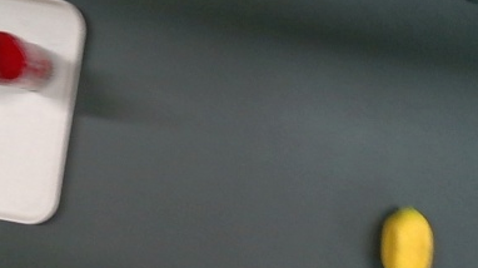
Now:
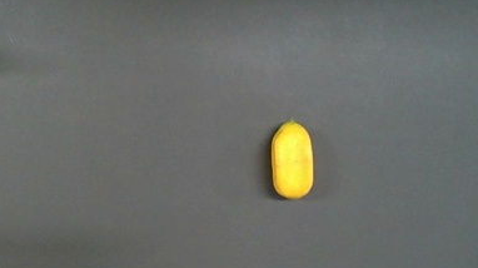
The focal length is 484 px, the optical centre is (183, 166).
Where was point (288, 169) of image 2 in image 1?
[405, 253]
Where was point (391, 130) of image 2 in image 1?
out of view
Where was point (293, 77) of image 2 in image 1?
[413, 165]
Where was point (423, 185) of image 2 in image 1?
out of view
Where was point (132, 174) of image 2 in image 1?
[247, 237]
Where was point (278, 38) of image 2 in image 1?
[405, 127]
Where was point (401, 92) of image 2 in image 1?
out of view
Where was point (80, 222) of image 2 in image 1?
out of view
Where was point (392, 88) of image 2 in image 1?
out of view
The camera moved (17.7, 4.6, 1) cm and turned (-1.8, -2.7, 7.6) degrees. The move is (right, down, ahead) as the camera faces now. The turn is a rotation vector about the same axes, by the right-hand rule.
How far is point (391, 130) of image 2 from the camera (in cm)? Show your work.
Match in image 1: out of view, so can't triangulate
Estimated depth ≈ 57.2 cm
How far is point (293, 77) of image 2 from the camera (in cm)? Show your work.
Match in image 1: (413, 165)
Lens distortion: small
With the camera's turn undone = (413, 165) rotated by (1.8, 2.7, -7.6) degrees = (439, 117)
Parallax in x = 439 - 293 = 146 px
Pixels from centre = 439 - 183 = 256 px
Depth = (focal length · move right - pixels from centre · move ahead) / parallax = (484 · 17.7 - 256 · 1) / 146 = (8566.8 - 256) / 146 = 8310.8 / 146 = 56.9 cm
